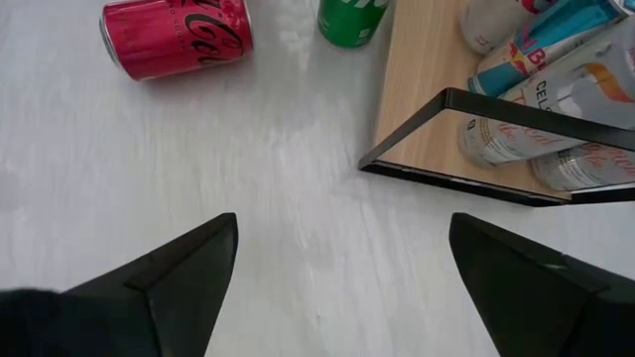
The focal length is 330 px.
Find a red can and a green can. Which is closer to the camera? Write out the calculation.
Red can: at (169, 36), depth ≈ 27.3 cm
Green can: at (349, 18), depth ≈ 30.5 cm
Depths: 27.3 < 30.5
Answer: red can
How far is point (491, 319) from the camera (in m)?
0.088
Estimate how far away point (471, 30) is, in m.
0.311
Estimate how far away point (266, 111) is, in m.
0.335
